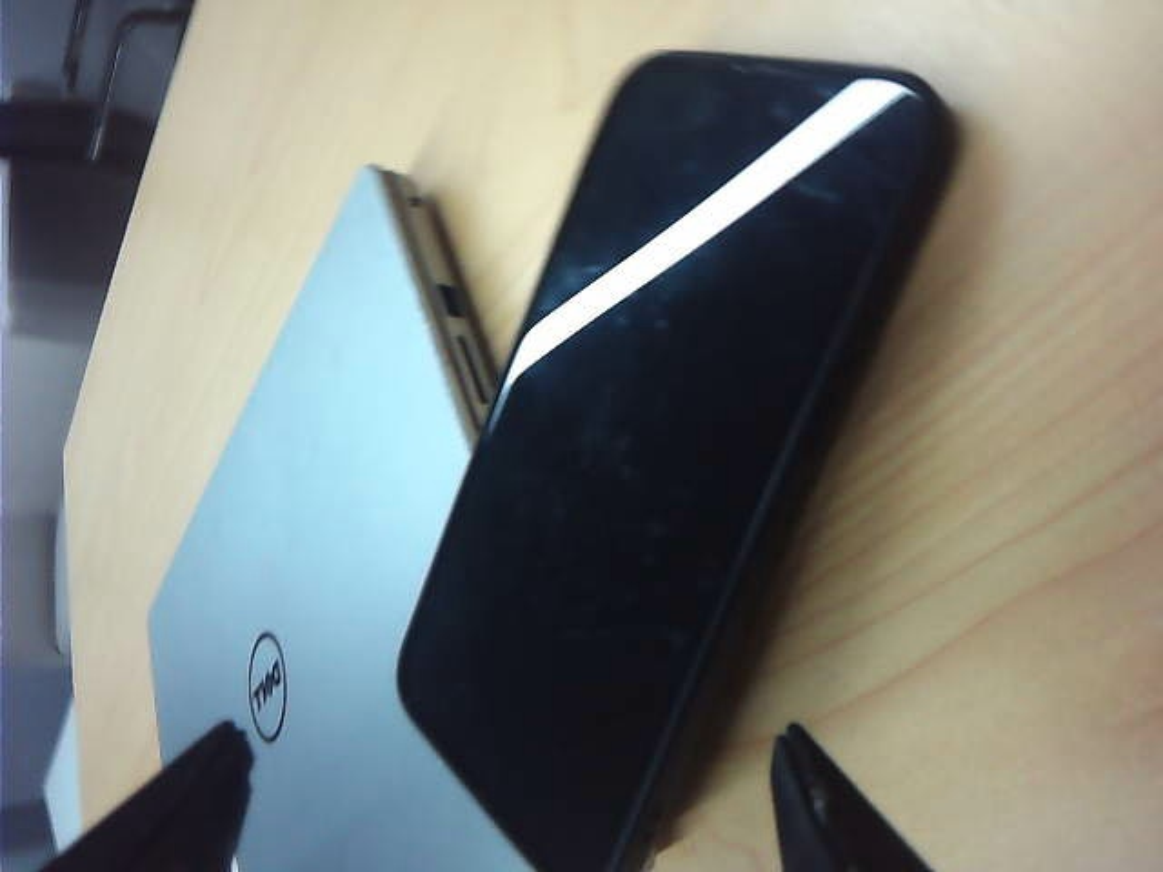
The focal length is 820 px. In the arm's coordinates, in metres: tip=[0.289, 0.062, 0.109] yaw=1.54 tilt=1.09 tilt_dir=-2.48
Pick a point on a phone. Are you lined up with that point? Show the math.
Phone: at (753, 198)
Where the gripper would land if lowered straight down: (888, 713)
Gap right in the picture ≈ -0.008 m
Gap up in the picture ≈ 0.091 m
Picture right, in the arm's axes = (cos(yaw), sin(yaw)) = (cos(1.54), sin(1.54)) = (0.031, 1.000)
Picture up, in the arm's axes = (-sin(yaw), cos(yaw)) = (-1.000, 0.031)
Move = gap right * picture right + gap up * picture up = -0.008 * (0.031, 1.000) + 0.091 * (-1.000, 0.031) = (-0.091, -0.005) m
Goal = tip + move = (0.289, 0.062) + (-0.091, -0.005) = (0.198, 0.057) m
Distance to move = sqrt((-0.091)^2 + (-0.005)^2) = 0.091 m
Lined up (within 0.02 m)? 0.091 >= 0.02, so no
